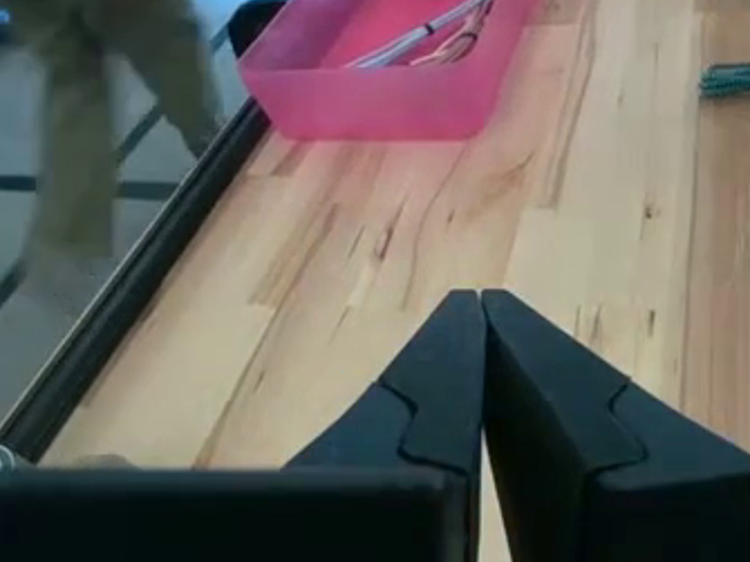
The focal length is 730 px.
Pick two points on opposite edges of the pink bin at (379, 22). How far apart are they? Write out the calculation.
Actual size ≈ 20.5 cm
Opposite edges: (274, 22), (527, 22)
Apparent size = 527 − 274 = 253 px
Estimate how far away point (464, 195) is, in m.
0.472
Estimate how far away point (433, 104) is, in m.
0.497
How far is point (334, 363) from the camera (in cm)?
39.9
